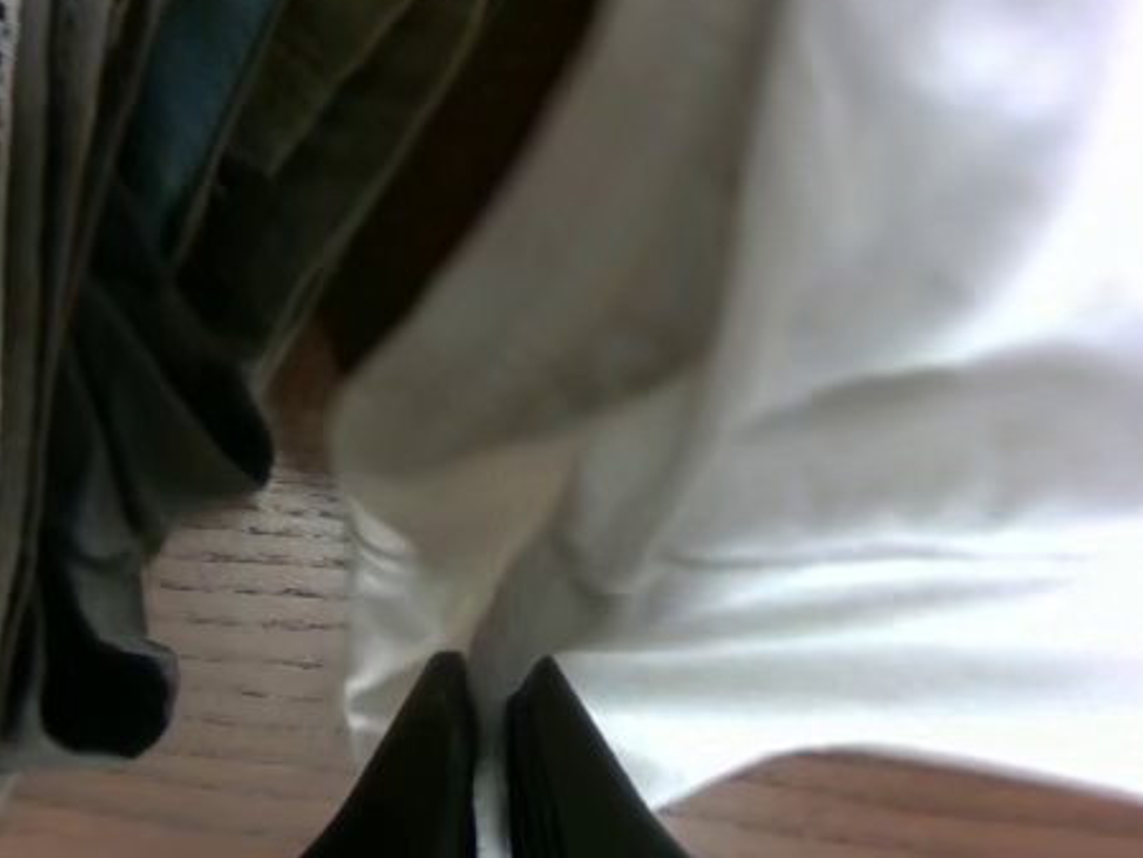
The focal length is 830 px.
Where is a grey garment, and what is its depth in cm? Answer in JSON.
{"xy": [380, 16], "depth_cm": 9.0}
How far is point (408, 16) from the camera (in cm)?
9.6
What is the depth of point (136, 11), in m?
0.068
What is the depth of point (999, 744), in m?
0.150
